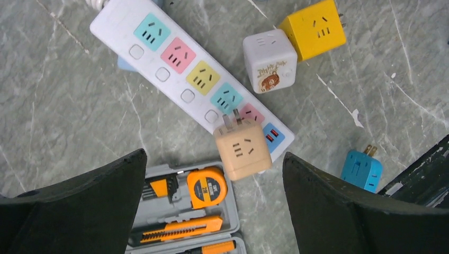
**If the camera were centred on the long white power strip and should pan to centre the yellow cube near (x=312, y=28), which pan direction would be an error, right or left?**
left

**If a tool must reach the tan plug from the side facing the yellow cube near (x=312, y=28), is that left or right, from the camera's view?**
right

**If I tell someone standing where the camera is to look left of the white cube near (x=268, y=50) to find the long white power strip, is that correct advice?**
yes

